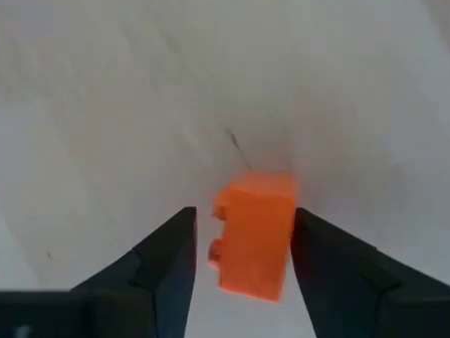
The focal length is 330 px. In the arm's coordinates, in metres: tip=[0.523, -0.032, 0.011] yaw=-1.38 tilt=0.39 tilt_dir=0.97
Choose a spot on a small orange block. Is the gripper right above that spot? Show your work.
Small orange block: at (255, 244)
Going straight down, the gripper lands at: (244, 223)
Gap right in the image ≈ 0.006 m
Gap up in the image ≈ -0.003 m
Image right, in the arm's axes = (cos(yaw), sin(yaw)) = (cos(-1.38), sin(-1.38)) = (0.190, -0.982)
Image up, in the arm's axes = (-sin(yaw), cos(yaw)) = (0.982, 0.190)
Move = gap right × image right + gap up × image up = 0.006 × (0.190, -0.982) + (-0.003) × (0.982, 0.190) = (-0.002, -0.006) m
Goal = tip + move = (0.523, -0.032) + (-0.002, -0.006) = (0.521, -0.038) m
Length of the move = √((-0.002)² + (-0.006)²) = 0.006 m
Lined up (within 0.02 m)? 0.006 < 0.02, so yes
